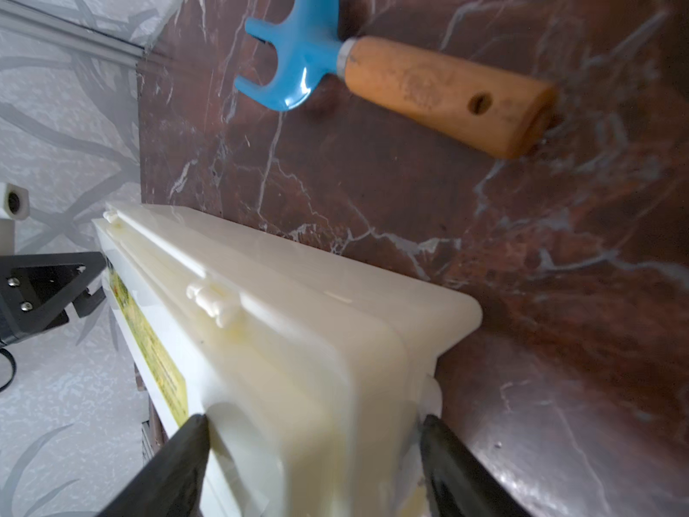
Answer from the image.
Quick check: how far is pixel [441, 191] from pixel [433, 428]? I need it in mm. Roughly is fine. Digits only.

88

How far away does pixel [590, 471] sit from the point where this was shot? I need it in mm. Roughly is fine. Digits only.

105

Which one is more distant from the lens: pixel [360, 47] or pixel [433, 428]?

pixel [360, 47]

